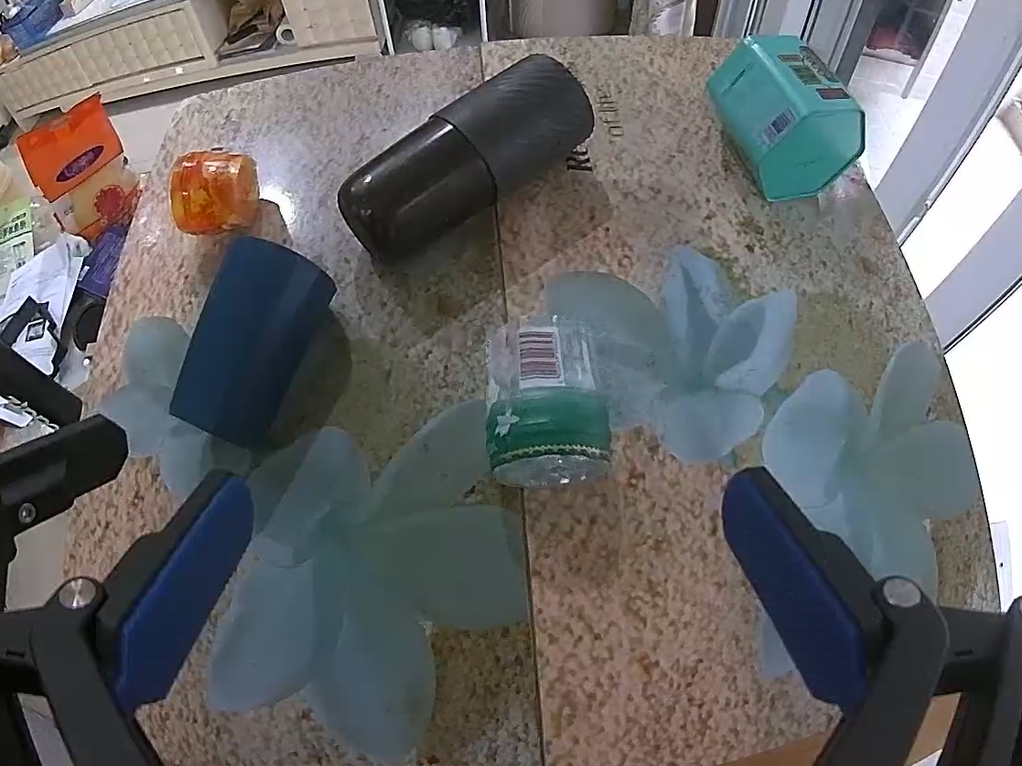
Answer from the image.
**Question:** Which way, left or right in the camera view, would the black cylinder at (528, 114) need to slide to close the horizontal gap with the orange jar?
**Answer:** left

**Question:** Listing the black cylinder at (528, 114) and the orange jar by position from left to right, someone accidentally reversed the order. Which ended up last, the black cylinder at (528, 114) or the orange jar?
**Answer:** the orange jar

